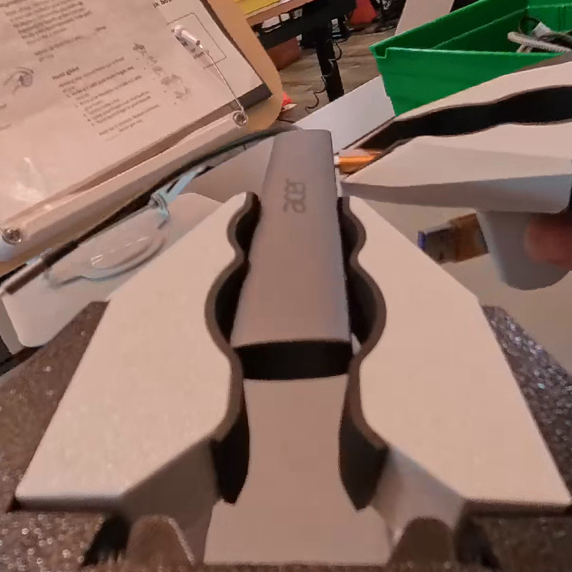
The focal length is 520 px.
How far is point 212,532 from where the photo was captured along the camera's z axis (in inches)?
9.40

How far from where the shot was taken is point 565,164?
12.7 cm

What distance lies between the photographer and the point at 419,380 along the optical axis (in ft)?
0.266

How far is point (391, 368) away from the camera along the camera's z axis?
0.271 feet

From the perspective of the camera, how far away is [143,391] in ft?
0.260

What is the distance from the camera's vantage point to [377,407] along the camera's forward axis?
77mm

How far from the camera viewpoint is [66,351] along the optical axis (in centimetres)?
8.6
